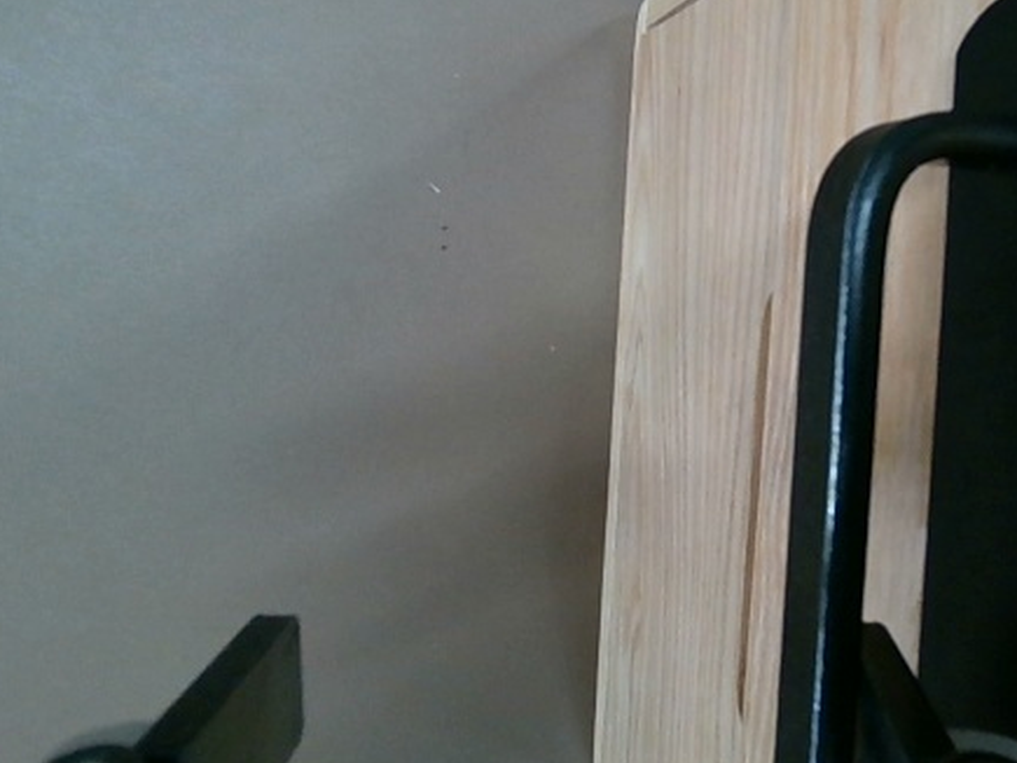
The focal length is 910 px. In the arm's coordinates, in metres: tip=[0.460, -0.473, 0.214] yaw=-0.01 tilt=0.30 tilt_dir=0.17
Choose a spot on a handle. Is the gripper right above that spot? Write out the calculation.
Handle: at (833, 497)
Spot straight below the gripper: (437, 372)
Gap right in the image ≈ 0.031 m
Gap up in the image ≈ 0.027 m (measured parallel to the ground, though from here the point appears below the landing spot)
Image right, in the arm's axes = (cos(yaw), sin(yaw)) = (cos(-0.01), sin(-0.01)) = (1.000, -0.010)
Image up, in the arm's axes = (-sin(yaw), cos(yaw)) = (0.010, 1.000)
Move = gap right × image right + gap up × image up = 0.031 × (1.000, -0.010) + 0.027 × (0.010, 1.000) = (0.031, 0.027) m
New position = tip + move = (0.460, -0.473) + (0.031, 0.027) = (0.491, -0.446) m
Length of the move = √(0.031² + 0.027²) = 0.041 m
Lined up (within 0.02 m)? 0.041 ≥ 0.02, so no
